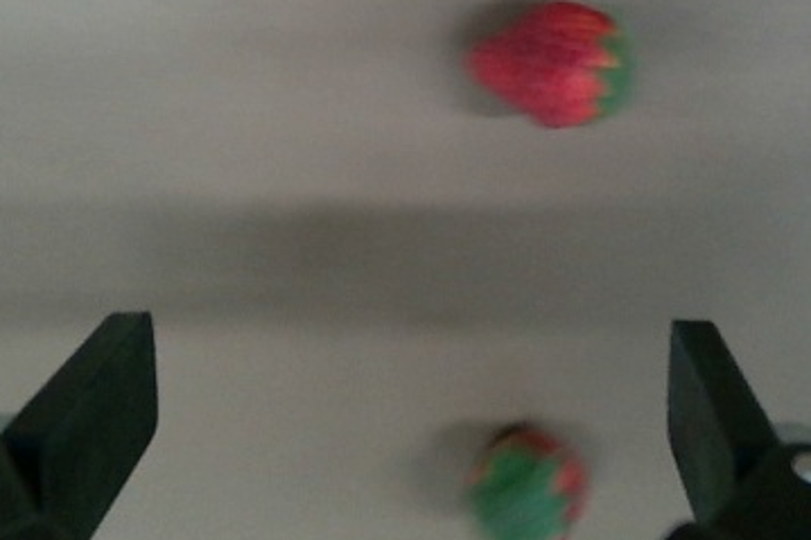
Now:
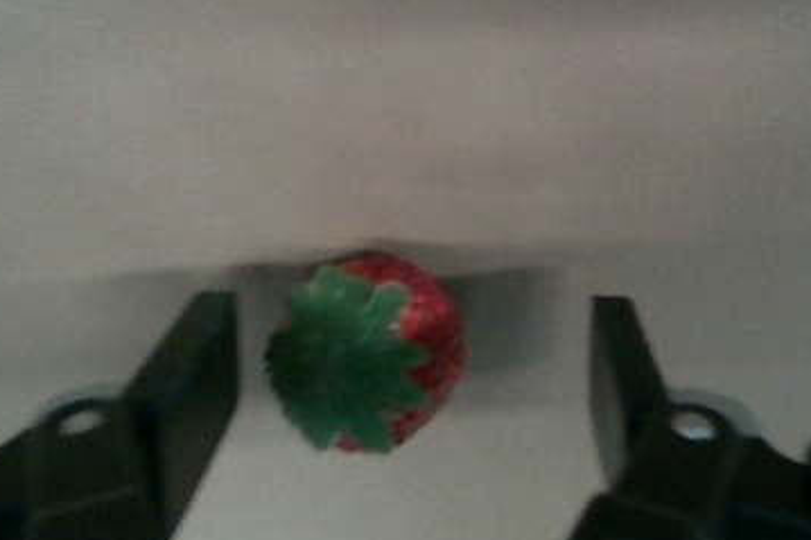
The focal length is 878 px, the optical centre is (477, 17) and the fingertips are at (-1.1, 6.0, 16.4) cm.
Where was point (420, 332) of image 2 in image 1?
[566, 487]
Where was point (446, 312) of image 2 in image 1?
[579, 472]
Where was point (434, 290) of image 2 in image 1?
[570, 459]
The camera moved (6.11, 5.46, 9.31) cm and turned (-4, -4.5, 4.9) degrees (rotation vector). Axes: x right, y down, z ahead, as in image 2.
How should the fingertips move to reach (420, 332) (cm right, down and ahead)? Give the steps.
Same point in image 1: (566, 487)
Lens distortion: small
With the camera's turn undone = (566, 487) rotated by (4, 4.5, -4.9) degrees = (669, 404)
Disparity in x = 669 - 420 = 249 px
Pixels from centre = 669 - 477 = 192 px
Depth = (focal length · move right - pixels from centre · move ahead) / disparity = (878 · 6.11 - 192 · 9.31) / 249 = (5364.58 - 1787.52) / 249 = 3577.06 / 249 = 14.4 cm
Right of the camera = (x - centre x) · depth / focal length = (420 - 477) · 14.4 / 878 = -0.9 cm
Down from the camera = (y - centre y) · depth / focal length = (332 - 17) · 14.4 / 878 = 5.2 cm
From the fingertips = (right, down, depth) - fingertips = (-0.9, 5.2, 14.4) - (-1.1, 6.0, 16.4) = (0.2, -0.8, -2.0) cm
Would closing now pinch that exact spot? maybe
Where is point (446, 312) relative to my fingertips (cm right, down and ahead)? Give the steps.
Same point in image 1: (579, 472)
Lens distortion: small
With the camera's turn undone = (579, 472) rotated by (4, 4.5, -4.9) degrees = (681, 390)
Disparity in x = 681 - 446 = 235 px
Pixels from centre = 681 - 477 = 204 px
Depth = (focal length · move right - pixels from centre · move ahead) / disparity = (878 · 6.11 - 204 · 9.31) / 235 = (5364.58 - 1899.24) / 235 = 3465.34 / 235 = 14.7 cm
Right of the camera = (x - centre x) · depth / focal length = (446 - 477) · 14.7 / 878 = -0.5 cm
Down from the camera = (y - centre y) · depth / focal length = (312 - 17) · 14.7 / 878 = 4.9 cm
From the fingertips = (right, down, depth) - fingertips = (-0.5, 4.9, 14.7) - (-1.1, 6.0, 16.4) = (0.6, -1.1, -1.7) cm
Would closing now pinch that exact spot? maybe
